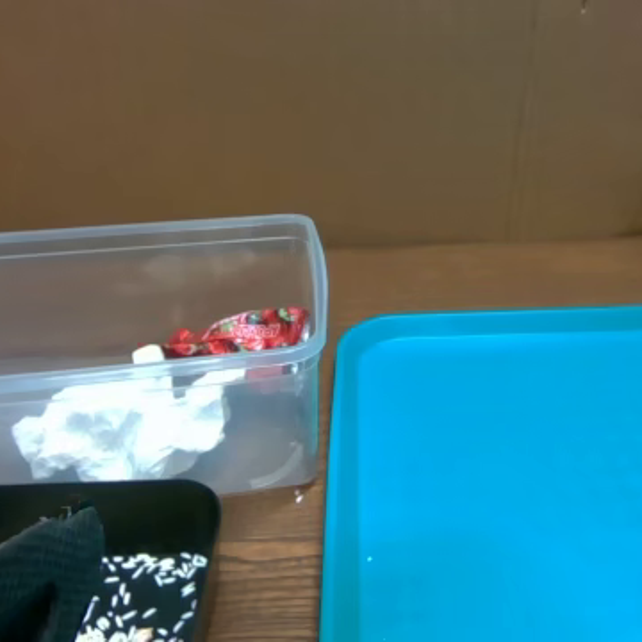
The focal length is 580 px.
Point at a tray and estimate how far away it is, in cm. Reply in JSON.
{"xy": [535, 425], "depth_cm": 36.5}
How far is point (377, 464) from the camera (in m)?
0.34
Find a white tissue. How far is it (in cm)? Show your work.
Location: (113, 428)
Opposite edges: (17, 441), (225, 420)
Size in the image = sqrt((225 - 17)**2 + (441 - 420)**2) = 209 px
True size ~ 9.7 cm
Distance = focal length * true size / size in the image = 580 * 9.7 / 209 = 26.9 cm
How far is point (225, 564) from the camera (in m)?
0.29
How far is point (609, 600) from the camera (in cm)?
26.2
